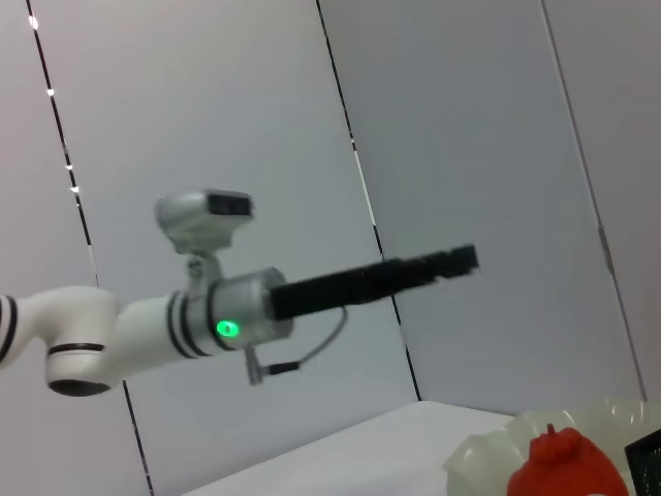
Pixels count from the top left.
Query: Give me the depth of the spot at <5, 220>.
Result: 793 mm
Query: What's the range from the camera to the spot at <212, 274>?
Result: 529 mm
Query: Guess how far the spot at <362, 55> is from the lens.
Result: 899 mm
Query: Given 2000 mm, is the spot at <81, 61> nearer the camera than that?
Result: yes
